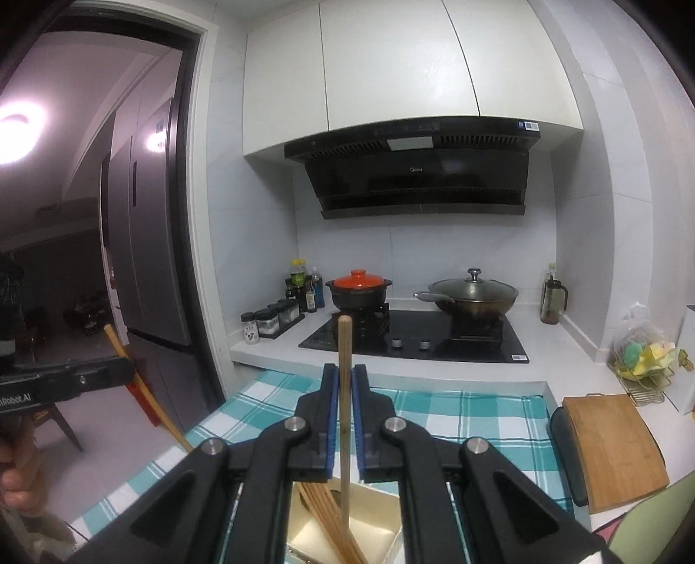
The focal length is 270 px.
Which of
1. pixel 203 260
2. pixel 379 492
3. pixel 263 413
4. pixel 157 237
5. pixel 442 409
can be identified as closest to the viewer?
pixel 379 492

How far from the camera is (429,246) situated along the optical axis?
1.11 meters

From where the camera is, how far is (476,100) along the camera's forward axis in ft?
1.85

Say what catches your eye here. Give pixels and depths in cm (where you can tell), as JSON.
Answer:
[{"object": "green mat", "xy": [652, 529]}, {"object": "fridge", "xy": [143, 238], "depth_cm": 90.4}, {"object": "wooden cutting board", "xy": [617, 443]}, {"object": "chopstick", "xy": [344, 347], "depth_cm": 13.0}]

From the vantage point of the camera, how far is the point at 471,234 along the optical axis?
102.3 cm

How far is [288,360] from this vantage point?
809 millimetres

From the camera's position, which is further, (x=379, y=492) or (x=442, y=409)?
(x=442, y=409)

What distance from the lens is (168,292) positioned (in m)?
0.90

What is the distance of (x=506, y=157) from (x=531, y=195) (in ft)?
0.92

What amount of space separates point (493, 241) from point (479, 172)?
12.80 inches

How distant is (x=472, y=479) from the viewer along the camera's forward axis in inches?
2.45

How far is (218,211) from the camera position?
0.82 meters

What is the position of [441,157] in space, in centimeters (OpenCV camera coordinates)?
(35.5, -51.4, 81.3)

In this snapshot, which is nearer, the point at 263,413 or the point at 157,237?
the point at 263,413

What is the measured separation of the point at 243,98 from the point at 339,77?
1.438ft

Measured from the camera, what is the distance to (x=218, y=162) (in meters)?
0.79

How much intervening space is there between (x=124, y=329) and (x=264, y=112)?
2377mm

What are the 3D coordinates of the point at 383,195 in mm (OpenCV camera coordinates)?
(165, -427, 1017)
